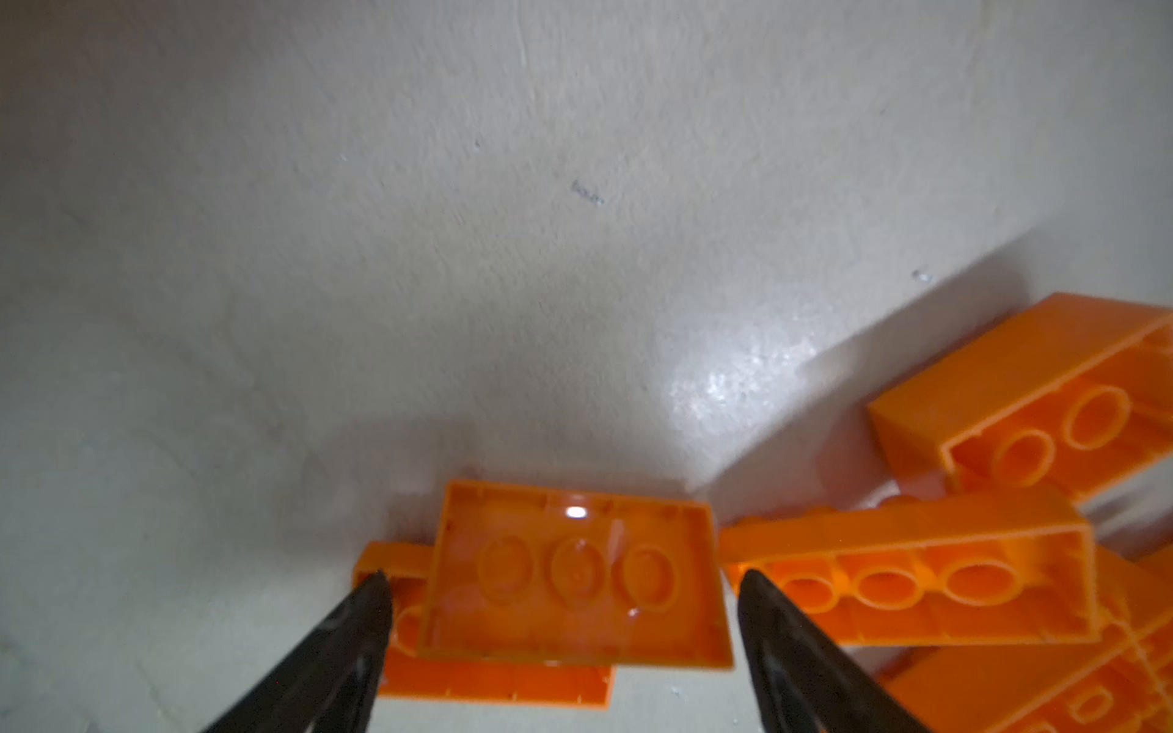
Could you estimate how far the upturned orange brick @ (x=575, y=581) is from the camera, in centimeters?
Approximately 8.8 cm.
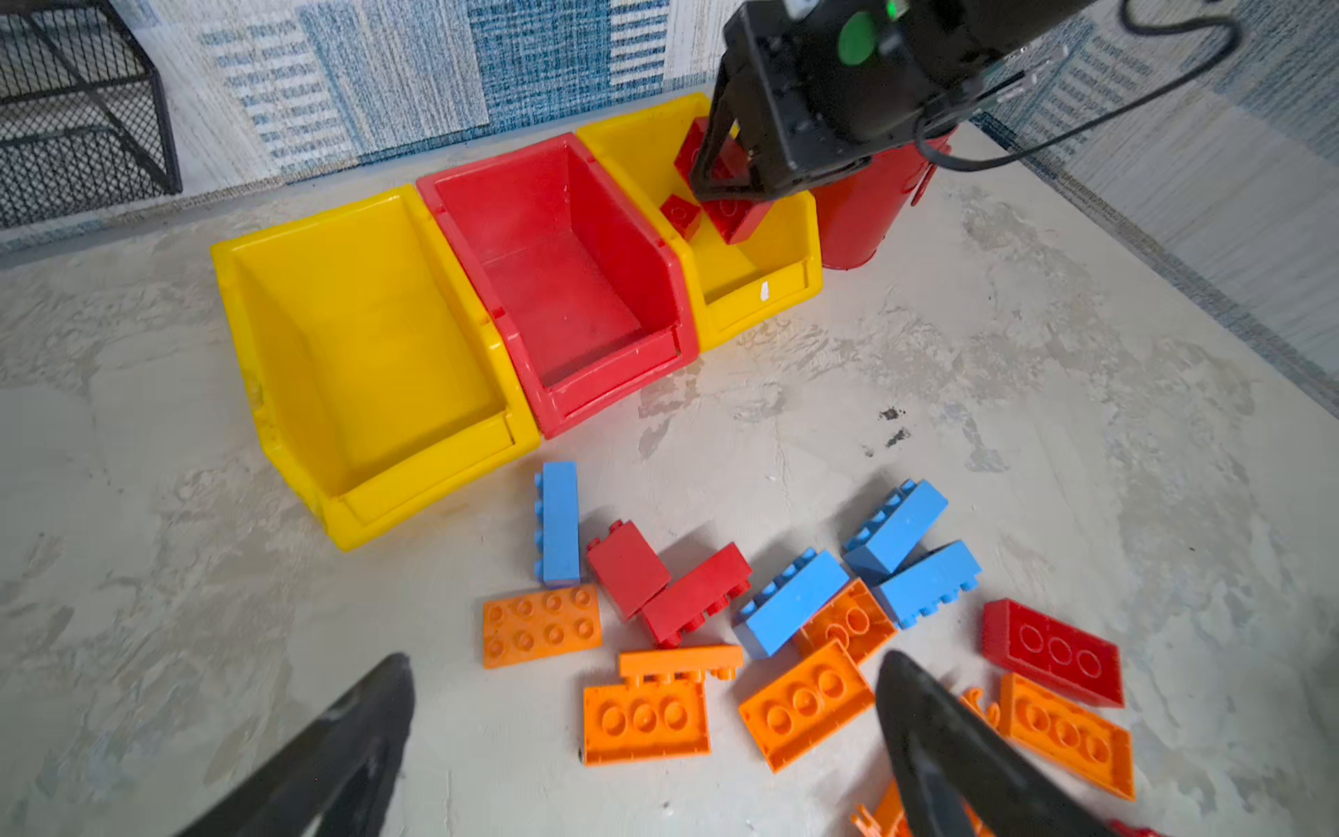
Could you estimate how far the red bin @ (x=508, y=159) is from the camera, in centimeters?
Approximately 33.0 cm.
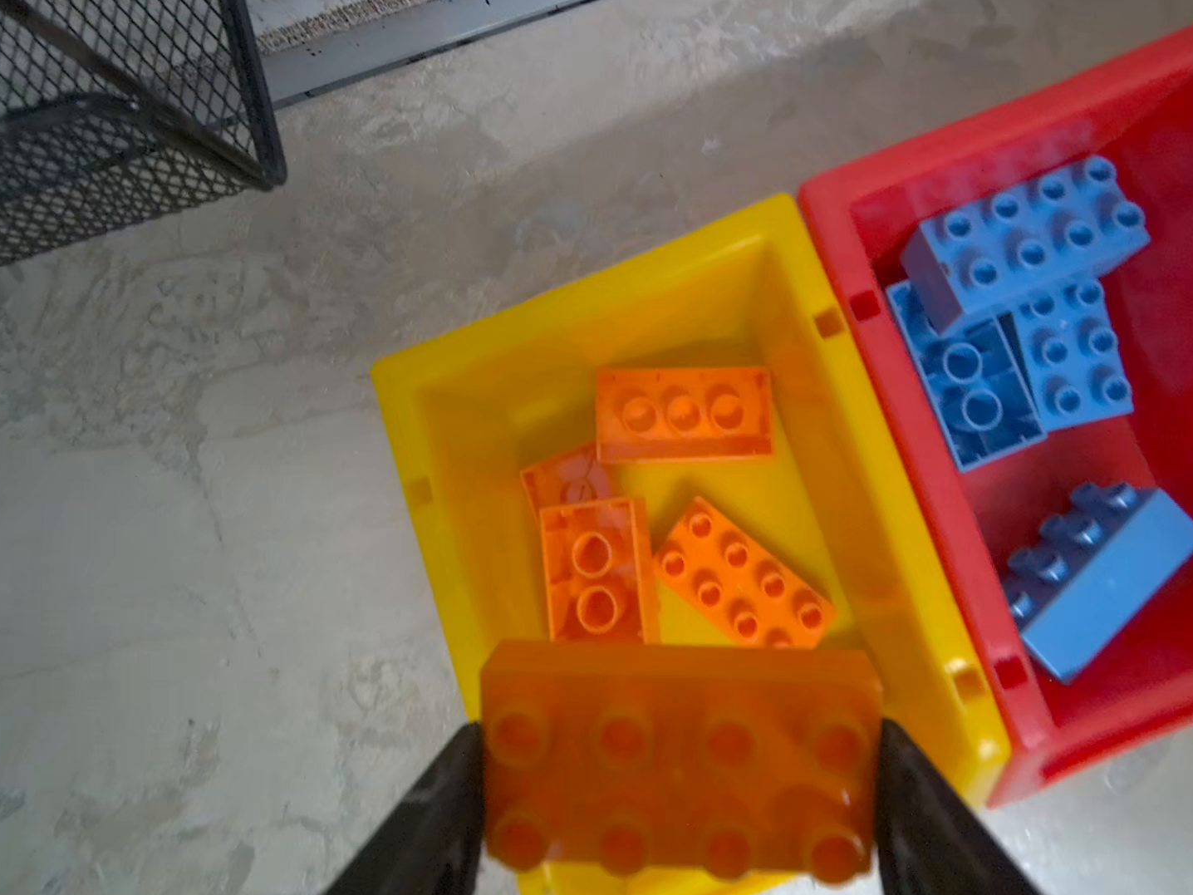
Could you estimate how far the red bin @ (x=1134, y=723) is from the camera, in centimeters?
Approximately 17.4 cm.
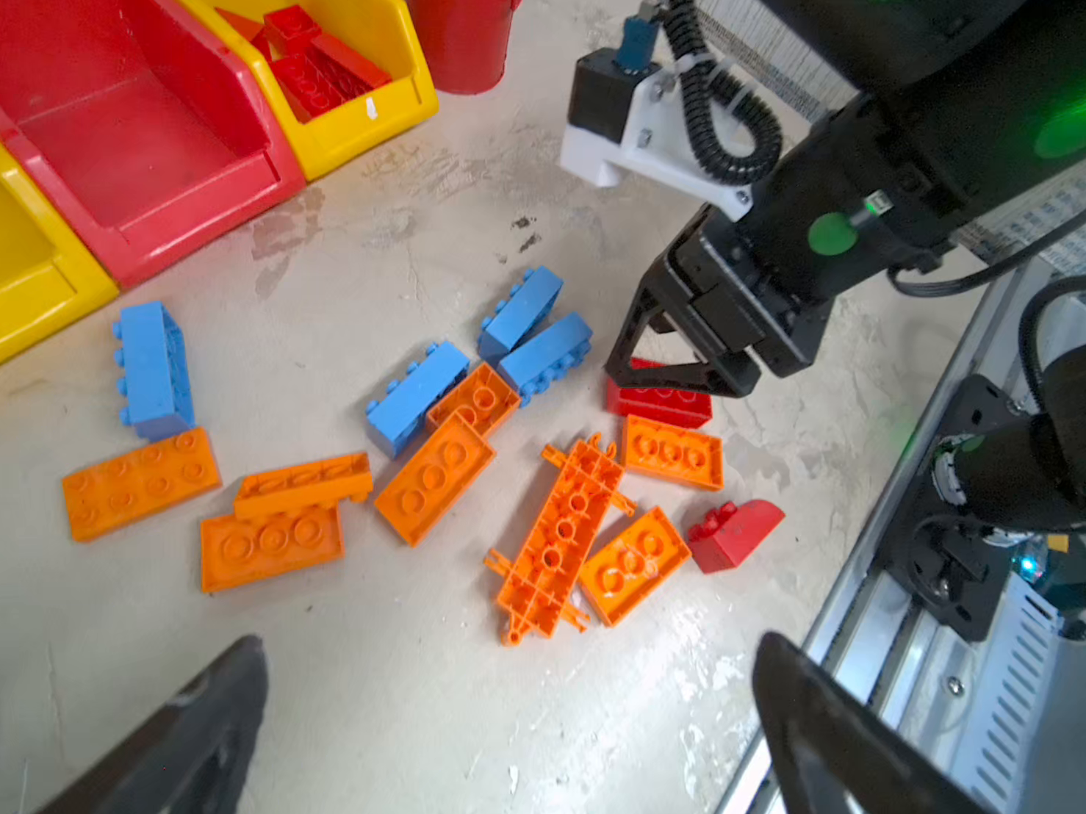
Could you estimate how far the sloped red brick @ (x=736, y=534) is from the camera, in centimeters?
Approximately 27.4 cm.
